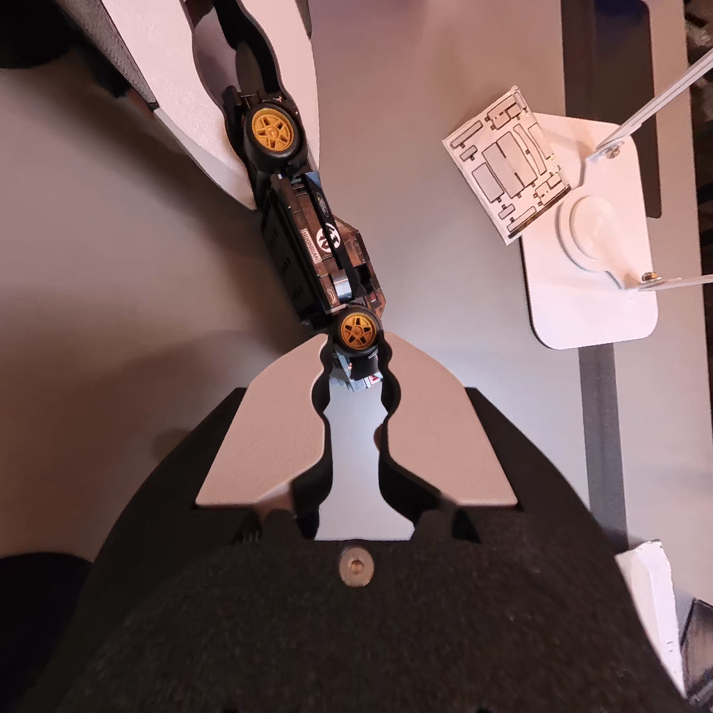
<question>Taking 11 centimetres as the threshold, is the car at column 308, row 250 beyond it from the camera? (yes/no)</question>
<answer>yes</answer>
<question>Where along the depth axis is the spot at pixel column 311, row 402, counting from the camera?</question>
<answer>8.9 centimetres</answer>
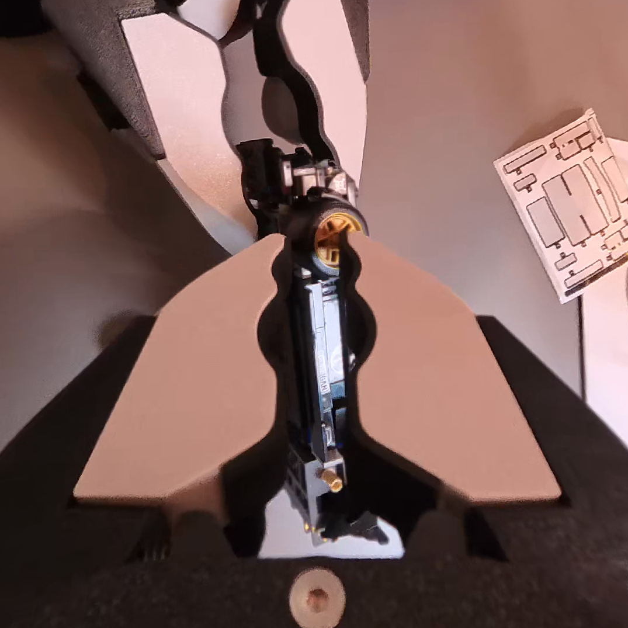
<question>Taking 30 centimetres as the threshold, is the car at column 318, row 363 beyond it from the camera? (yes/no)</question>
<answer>no</answer>
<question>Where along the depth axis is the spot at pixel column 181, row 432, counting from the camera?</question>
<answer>7.4 centimetres</answer>
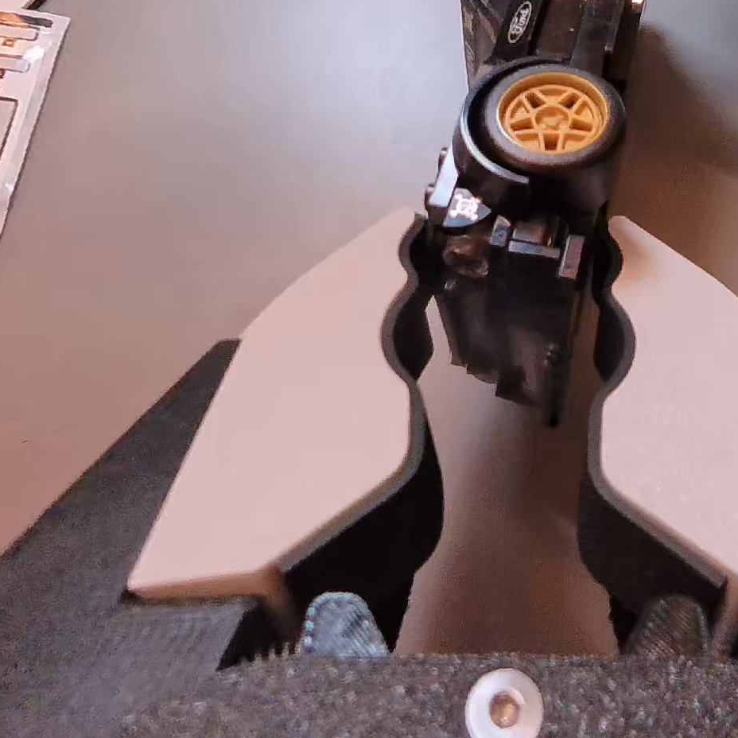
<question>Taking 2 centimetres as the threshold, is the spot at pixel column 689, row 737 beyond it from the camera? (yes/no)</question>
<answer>yes</answer>
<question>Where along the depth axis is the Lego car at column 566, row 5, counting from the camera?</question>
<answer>11.5 centimetres</answer>
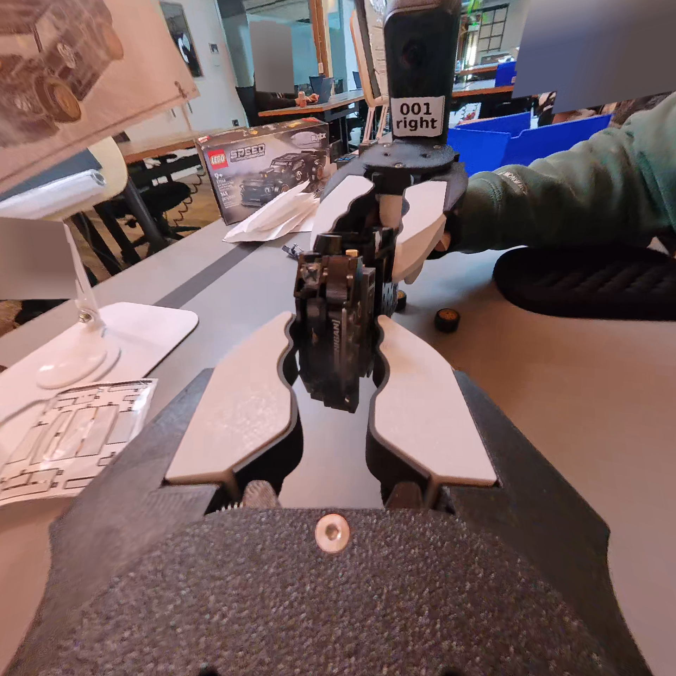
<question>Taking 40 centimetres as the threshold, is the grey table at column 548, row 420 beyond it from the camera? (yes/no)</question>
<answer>no</answer>
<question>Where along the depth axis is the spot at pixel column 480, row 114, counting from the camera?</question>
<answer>238.1 centimetres</answer>
